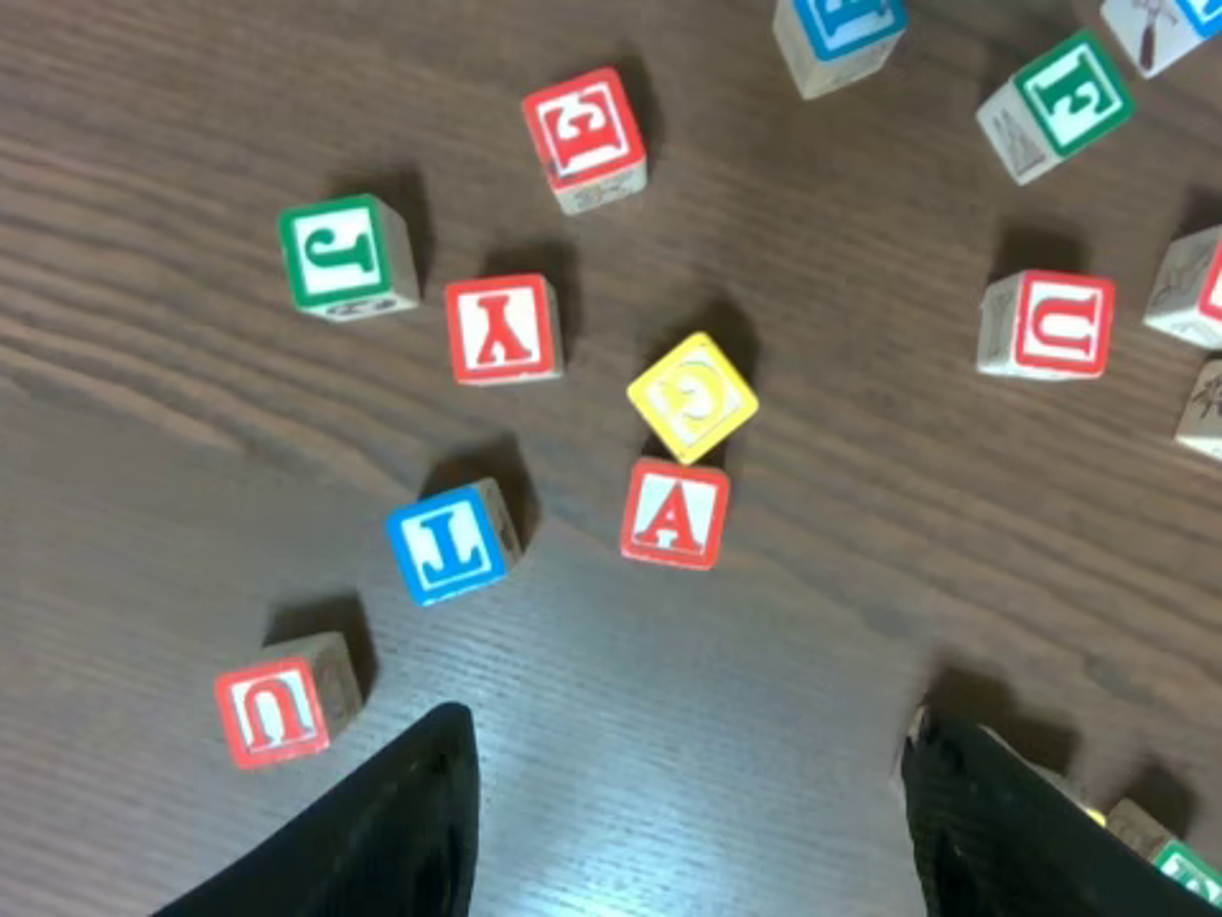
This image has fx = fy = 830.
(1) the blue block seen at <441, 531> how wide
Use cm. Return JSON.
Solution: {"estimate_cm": 3.0}
